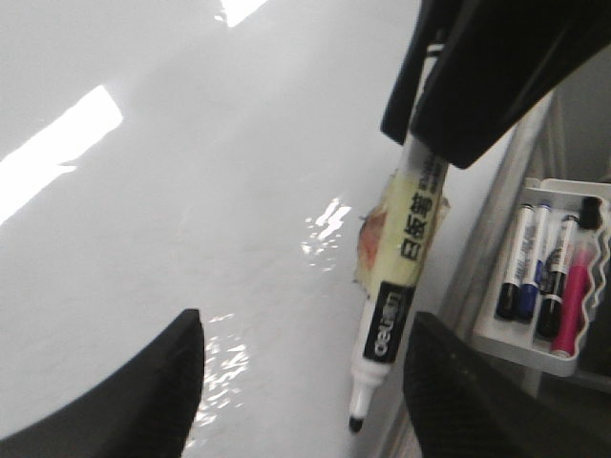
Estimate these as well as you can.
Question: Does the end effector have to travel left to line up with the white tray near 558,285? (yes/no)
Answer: no

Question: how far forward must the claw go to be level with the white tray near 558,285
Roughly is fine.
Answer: About 27 centimetres, forward only.

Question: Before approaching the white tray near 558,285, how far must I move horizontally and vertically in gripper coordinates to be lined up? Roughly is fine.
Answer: Move the gripper 23 centimetres right and 14 centimetres down.

